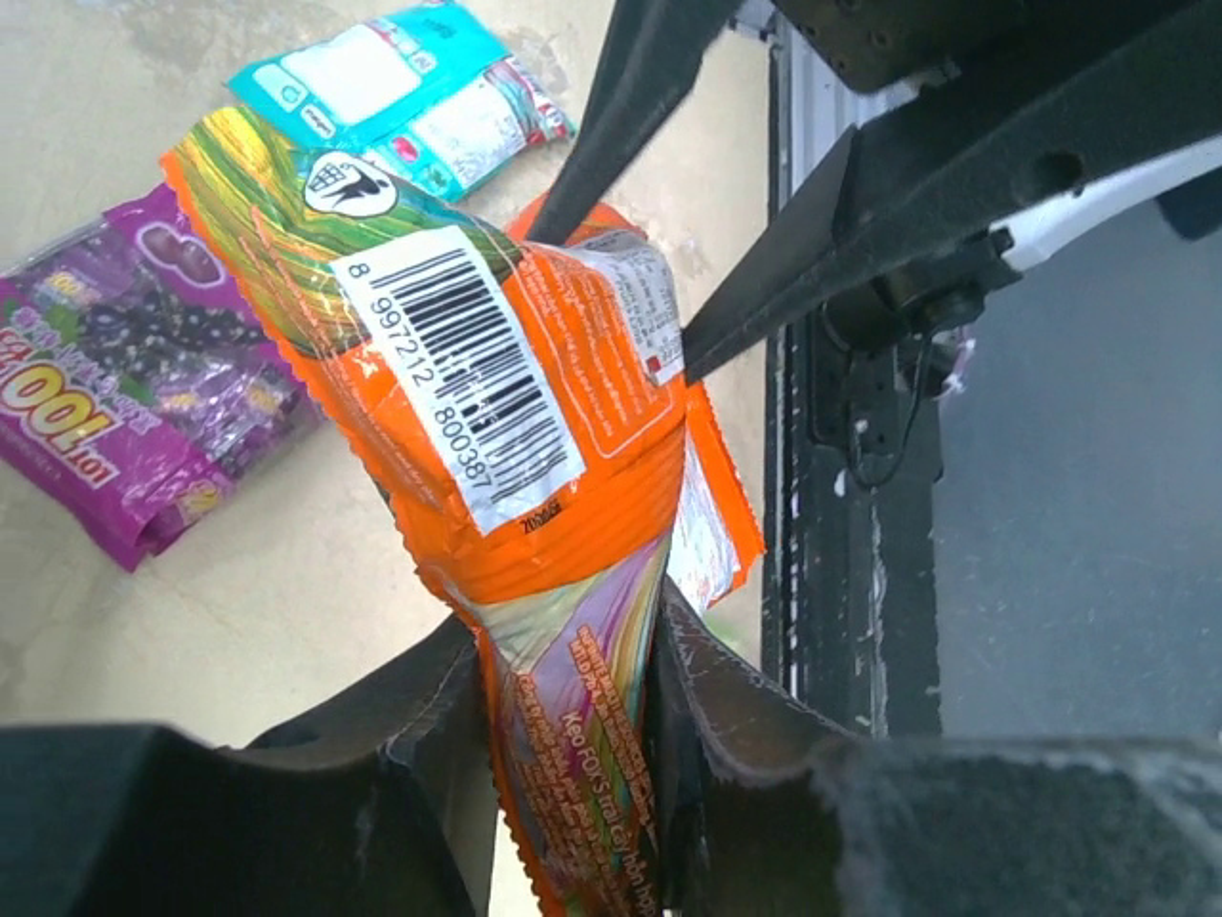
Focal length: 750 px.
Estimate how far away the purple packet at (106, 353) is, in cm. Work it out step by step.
Real size: about 13.6 cm
Opposite edges: (38, 254), (212, 507)
Size in pixels = sqrt((212 - 38)^2 + (507 - 254)^2) = 307 px
Distance from the camera = focal length * real size / size in pixels = 750 * 13.6 / 307 = 33.2 cm
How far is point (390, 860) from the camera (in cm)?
5.7
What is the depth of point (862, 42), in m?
0.15
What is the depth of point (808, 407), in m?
0.52
